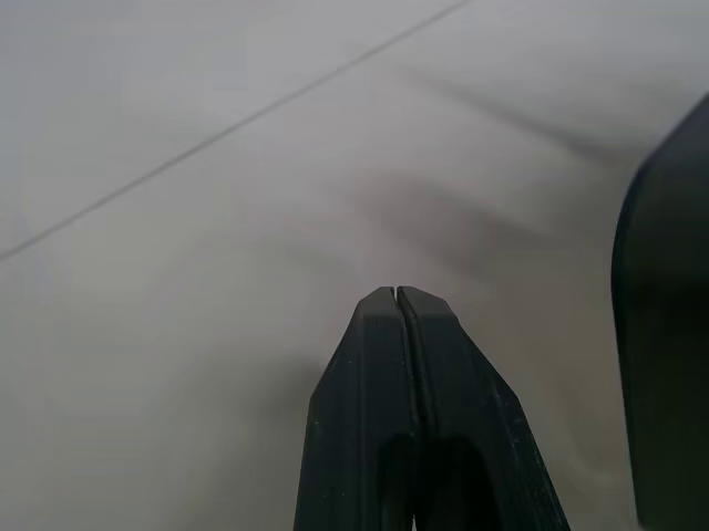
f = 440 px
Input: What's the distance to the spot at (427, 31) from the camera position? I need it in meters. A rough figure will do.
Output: Approximately 0.25 m.
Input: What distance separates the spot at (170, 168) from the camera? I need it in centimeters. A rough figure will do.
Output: Approximately 17 cm.
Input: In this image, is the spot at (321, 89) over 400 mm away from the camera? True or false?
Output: False.
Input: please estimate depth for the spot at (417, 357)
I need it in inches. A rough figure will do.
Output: Approximately 3 in.
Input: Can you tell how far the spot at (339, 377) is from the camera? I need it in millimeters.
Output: Approximately 67 mm.
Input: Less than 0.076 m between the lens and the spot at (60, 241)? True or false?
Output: False.
